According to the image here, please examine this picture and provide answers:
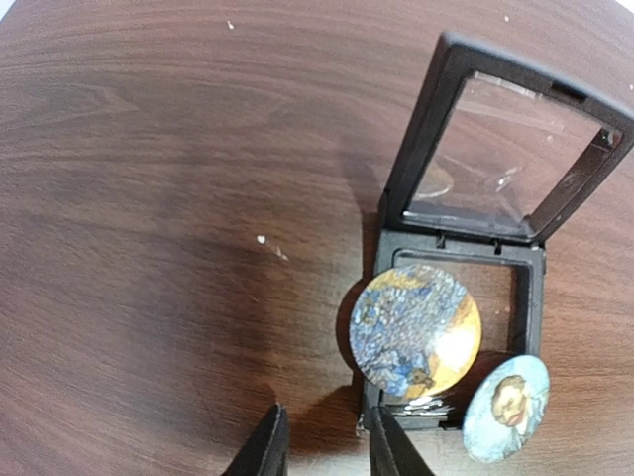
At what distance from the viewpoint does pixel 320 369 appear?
113 millimetres

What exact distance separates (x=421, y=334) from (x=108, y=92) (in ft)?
0.57

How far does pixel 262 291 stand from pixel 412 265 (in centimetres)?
5.3

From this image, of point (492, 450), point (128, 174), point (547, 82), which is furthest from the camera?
point (128, 174)

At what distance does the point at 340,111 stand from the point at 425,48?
0.06 m

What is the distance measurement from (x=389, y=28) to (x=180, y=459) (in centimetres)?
21.4

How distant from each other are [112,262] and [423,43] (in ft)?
0.57

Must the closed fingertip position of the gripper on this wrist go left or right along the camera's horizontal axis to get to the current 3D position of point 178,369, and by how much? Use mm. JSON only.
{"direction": "left", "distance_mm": 55}

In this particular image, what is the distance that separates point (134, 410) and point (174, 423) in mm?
18

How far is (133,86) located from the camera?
0.421 feet

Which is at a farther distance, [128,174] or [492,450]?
[128,174]

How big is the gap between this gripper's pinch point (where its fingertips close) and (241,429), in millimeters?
38

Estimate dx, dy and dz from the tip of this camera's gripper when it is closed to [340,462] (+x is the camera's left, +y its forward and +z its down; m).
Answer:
(-0.004, 0.014, 0.027)

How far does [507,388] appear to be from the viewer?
96mm

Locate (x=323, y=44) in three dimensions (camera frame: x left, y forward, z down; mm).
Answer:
(1, 135, -95)

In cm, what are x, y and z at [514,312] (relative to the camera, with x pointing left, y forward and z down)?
(-7.6, 11.8, 2.6)

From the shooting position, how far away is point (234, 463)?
2.42 inches

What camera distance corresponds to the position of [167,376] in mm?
109

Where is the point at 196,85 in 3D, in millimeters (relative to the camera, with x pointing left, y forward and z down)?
(57, 129, -72)

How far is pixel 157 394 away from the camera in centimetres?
10.8

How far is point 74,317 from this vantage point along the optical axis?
0.362 ft

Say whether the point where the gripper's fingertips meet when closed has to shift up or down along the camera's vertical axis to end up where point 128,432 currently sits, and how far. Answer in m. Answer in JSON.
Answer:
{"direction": "down", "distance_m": 0.021}

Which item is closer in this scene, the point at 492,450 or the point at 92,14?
the point at 492,450

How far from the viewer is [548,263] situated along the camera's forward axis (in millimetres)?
123

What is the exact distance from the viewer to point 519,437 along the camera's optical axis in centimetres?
9.8

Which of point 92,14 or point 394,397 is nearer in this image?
point 394,397

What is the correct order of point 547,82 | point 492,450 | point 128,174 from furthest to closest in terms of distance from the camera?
point 128,174 > point 492,450 > point 547,82
